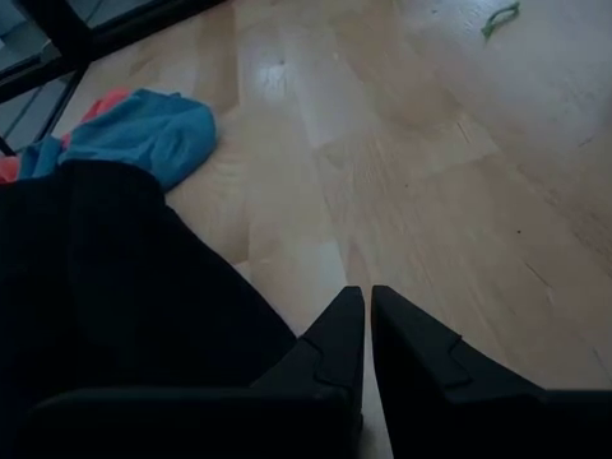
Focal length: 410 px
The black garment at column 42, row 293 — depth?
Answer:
approximately 14.6 cm
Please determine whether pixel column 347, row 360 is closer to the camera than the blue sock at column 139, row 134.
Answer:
yes
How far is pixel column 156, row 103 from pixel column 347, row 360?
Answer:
approximately 29.0 cm
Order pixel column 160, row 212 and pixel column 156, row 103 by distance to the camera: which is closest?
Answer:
pixel column 160, row 212
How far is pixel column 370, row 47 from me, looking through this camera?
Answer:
approximately 30.4 cm
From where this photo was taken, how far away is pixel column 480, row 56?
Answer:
approximately 24.7 cm
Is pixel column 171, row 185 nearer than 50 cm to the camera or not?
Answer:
yes
